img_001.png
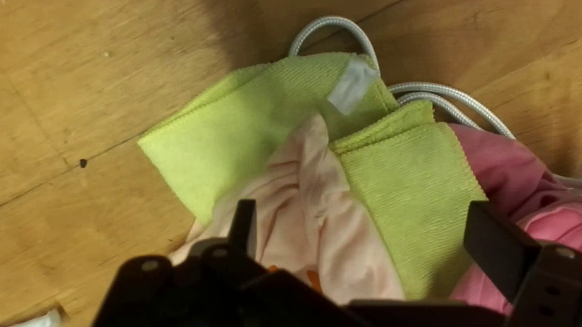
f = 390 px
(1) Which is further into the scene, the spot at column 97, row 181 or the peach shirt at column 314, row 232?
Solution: spot at column 97, row 181
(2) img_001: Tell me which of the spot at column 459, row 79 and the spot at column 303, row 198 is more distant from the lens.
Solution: spot at column 459, row 79
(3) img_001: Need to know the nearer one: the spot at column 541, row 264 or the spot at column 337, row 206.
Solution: spot at column 541, row 264
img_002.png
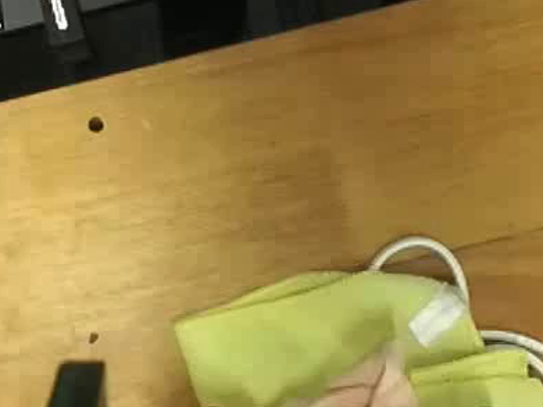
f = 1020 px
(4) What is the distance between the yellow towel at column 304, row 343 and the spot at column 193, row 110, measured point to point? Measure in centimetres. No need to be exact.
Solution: 15
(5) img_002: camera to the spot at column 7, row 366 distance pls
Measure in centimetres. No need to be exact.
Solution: 56
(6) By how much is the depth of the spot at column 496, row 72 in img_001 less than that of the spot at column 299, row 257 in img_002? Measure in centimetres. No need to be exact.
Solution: 31
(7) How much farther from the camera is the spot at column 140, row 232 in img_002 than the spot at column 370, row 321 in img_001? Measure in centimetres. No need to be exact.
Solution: 49
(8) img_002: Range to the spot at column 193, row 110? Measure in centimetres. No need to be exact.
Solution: 58
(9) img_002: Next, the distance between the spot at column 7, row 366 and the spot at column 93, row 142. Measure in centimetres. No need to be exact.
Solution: 14
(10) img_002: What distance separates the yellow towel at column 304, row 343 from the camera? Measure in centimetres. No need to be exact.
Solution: 57
